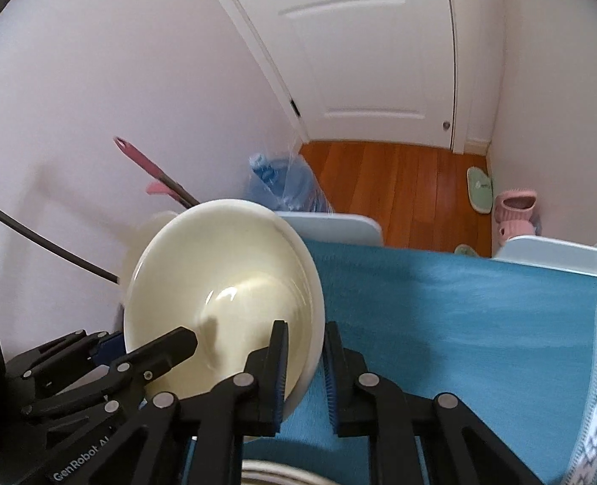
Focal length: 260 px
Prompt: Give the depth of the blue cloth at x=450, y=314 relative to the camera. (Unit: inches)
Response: 6.7 in.

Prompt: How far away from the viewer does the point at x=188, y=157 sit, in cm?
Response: 77.9 cm.

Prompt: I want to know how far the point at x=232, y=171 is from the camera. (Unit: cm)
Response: 97.8 cm.

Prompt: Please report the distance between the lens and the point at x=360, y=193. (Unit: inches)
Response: 43.8 in.

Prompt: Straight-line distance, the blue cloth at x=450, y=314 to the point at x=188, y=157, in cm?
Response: 84.5 cm.

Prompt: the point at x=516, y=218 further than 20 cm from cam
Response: Yep.

